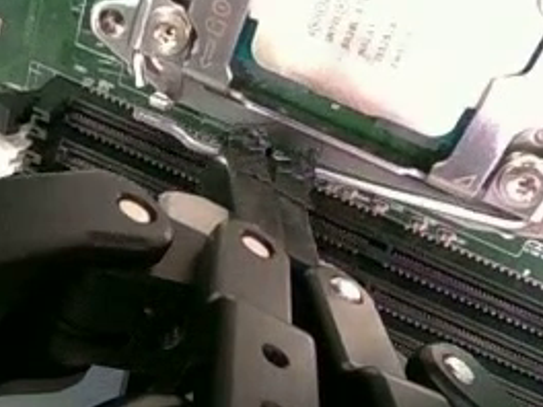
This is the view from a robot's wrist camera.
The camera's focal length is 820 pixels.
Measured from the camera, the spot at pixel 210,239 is 11.8 cm away.
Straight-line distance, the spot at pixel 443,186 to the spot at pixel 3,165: 8.5 cm.
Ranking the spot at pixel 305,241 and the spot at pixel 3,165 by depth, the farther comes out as the spot at pixel 3,165.
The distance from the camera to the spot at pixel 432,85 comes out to 14.3 cm.
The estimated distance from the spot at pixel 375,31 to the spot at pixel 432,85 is 1.3 cm.
